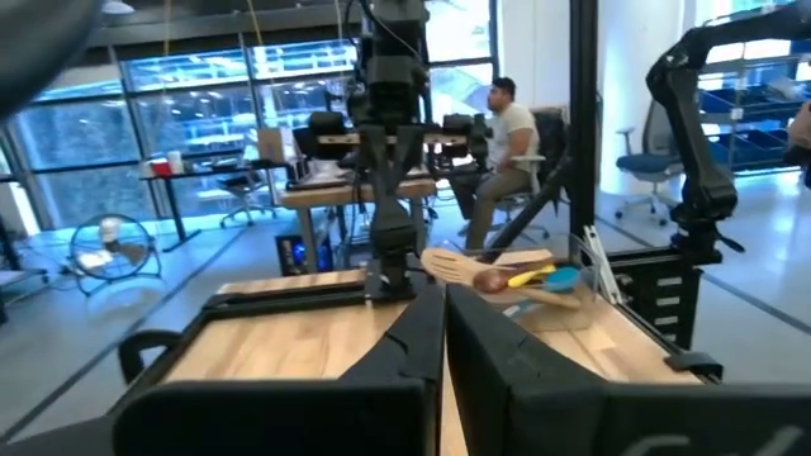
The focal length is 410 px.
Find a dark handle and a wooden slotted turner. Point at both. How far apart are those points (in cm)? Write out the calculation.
Dark handle: at (147, 340), depth ≈ 65.7 cm
Wooden slotted turner: at (454, 267), depth ≈ 61.5 cm
Gap in the image plane ≈ 50.4 cm
Depth gap = 65.7 - 61.5 = 4.2 cm
Straight-line distance = √(gap in the image plane² + depth gap²) = √(50.4² + 4.2²) = 50.6 cm
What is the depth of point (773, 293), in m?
2.343
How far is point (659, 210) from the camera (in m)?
3.605
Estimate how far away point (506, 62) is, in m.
4.093
